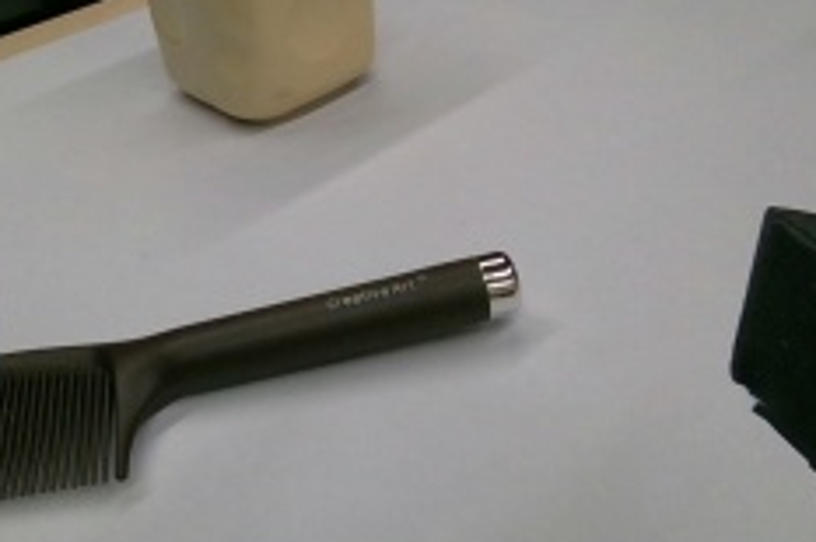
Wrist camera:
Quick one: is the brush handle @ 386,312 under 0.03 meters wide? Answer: Yes.
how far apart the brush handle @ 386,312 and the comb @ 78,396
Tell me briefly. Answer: That's roughly 0.085 meters.
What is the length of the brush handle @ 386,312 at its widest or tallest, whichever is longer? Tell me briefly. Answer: My estimate is 0.112 meters.
